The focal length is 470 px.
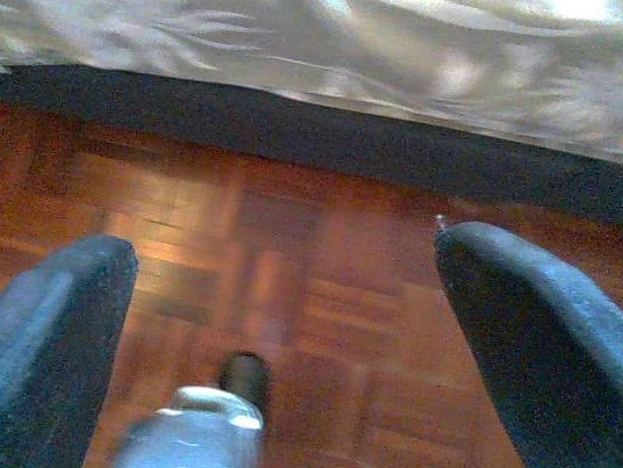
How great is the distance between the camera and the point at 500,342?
0.271 ft

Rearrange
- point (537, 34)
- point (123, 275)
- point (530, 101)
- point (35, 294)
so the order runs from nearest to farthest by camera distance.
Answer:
point (35, 294), point (123, 275), point (537, 34), point (530, 101)

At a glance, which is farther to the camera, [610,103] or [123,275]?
[610,103]

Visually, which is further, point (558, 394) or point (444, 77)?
point (444, 77)

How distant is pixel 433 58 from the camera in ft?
1.36

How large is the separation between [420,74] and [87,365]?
0.42 metres

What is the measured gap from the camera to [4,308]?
65mm

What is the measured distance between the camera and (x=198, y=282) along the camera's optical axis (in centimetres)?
69.5

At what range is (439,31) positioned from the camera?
387mm

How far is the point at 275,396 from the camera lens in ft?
2.29

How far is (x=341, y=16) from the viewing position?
1.259 ft

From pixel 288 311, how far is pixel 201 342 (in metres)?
0.14

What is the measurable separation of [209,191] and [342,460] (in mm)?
446

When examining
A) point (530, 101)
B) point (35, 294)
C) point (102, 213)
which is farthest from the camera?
point (102, 213)

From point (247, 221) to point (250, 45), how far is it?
1.032ft

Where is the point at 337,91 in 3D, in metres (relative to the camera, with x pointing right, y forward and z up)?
(0.026, 0.475, 0.146)

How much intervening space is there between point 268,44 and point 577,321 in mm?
417

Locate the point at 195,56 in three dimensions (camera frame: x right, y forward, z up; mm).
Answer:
(-115, 456, 177)

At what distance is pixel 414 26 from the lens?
38.3 centimetres

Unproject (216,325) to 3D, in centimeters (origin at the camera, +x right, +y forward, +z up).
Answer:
(-14.1, 69.4, -13.5)

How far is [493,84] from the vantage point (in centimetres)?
43.3

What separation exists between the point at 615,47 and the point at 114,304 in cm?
43.5

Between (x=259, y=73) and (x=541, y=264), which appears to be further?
(x=259, y=73)
